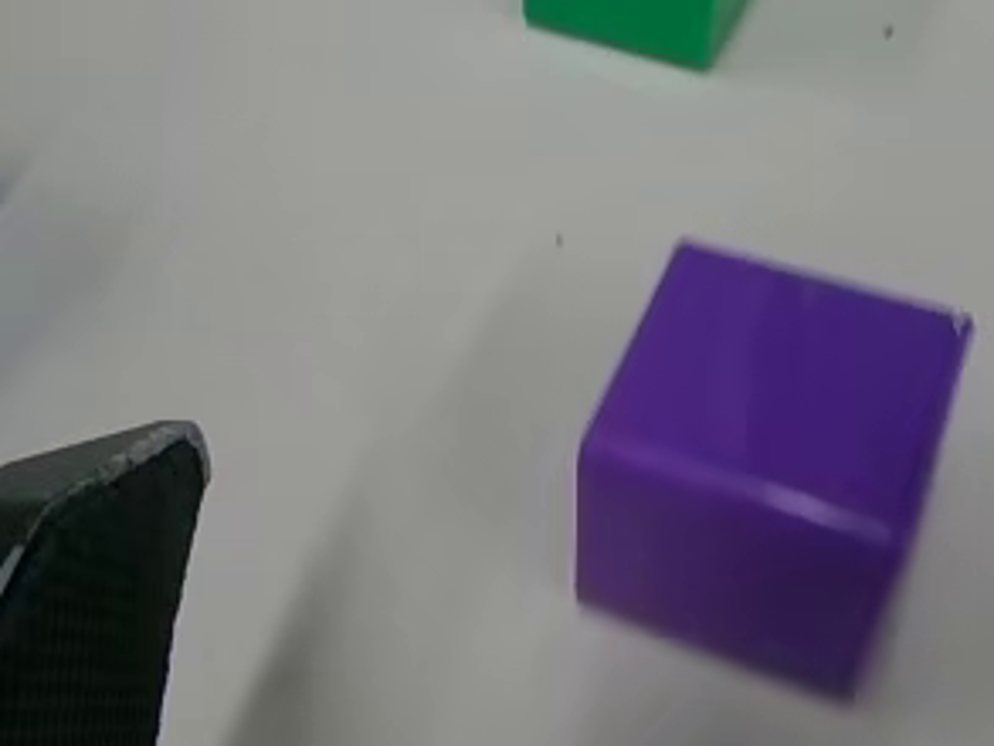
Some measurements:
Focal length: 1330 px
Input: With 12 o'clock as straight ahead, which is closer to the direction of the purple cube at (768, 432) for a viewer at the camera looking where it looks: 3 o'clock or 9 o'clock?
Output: 3 o'clock
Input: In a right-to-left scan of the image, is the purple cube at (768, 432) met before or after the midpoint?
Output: before
